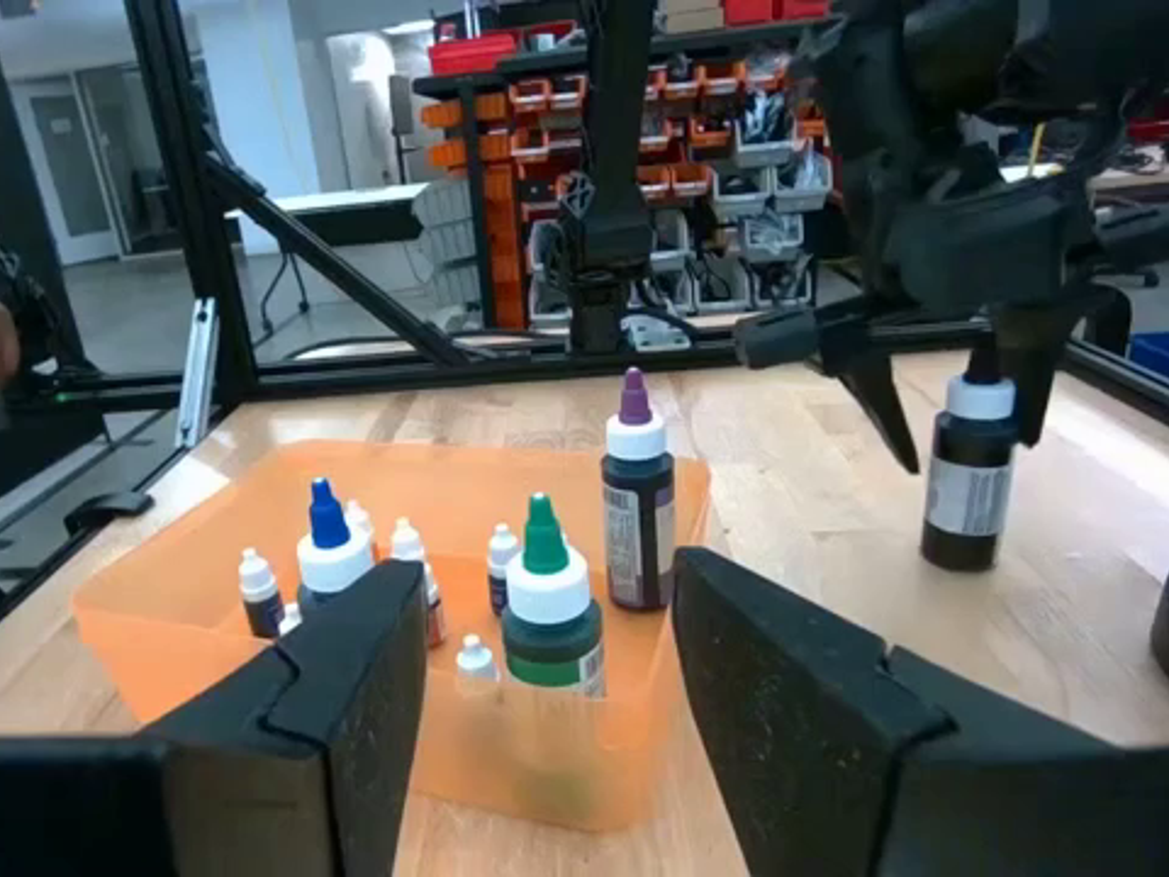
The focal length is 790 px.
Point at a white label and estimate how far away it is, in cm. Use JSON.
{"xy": [968, 490], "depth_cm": 38.1}
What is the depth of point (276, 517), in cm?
43.3
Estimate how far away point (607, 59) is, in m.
0.594
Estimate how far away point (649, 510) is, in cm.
36.4
